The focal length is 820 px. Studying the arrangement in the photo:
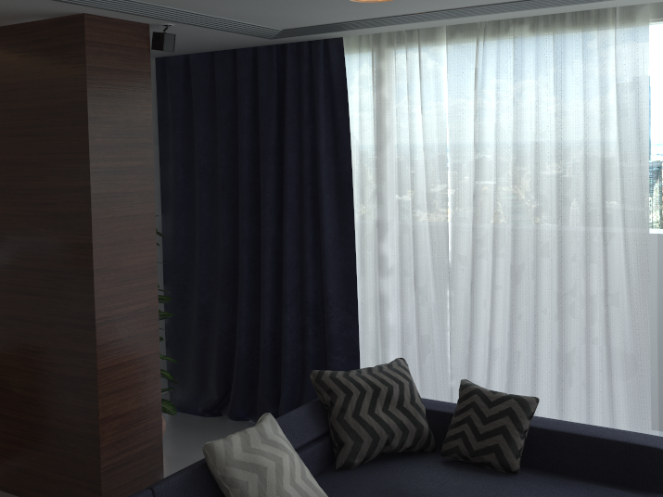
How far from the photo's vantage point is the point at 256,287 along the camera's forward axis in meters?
5.61

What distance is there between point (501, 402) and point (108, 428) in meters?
1.96

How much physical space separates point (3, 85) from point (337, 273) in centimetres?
228

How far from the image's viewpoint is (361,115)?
5070 mm

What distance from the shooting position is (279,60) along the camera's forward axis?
531cm

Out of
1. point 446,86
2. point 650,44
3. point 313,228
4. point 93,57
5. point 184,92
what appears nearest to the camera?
point 93,57

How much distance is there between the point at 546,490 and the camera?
12.3 feet

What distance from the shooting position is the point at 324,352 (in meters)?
5.41

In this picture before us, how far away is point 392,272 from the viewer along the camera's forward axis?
5125mm

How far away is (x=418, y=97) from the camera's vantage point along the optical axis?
16.0 ft

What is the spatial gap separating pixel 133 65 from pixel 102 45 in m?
0.23

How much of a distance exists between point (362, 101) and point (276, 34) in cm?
69

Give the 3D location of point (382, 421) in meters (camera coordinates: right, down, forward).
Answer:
(0.25, 0.85, 4.10)

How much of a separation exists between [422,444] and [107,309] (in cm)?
173

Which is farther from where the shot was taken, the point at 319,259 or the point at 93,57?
the point at 319,259

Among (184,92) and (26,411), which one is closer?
(26,411)

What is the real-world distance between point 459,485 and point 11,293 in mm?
2512

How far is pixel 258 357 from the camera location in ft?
18.6

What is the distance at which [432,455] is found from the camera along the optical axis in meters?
4.22

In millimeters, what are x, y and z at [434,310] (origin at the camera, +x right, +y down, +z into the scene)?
(618, 369, 4995)

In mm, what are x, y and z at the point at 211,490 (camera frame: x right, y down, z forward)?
(-484, 976, 3354)

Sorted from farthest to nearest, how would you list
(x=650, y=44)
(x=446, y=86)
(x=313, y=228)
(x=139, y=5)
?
(x=313, y=228) > (x=446, y=86) > (x=650, y=44) > (x=139, y=5)

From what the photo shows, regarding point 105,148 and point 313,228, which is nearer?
point 105,148
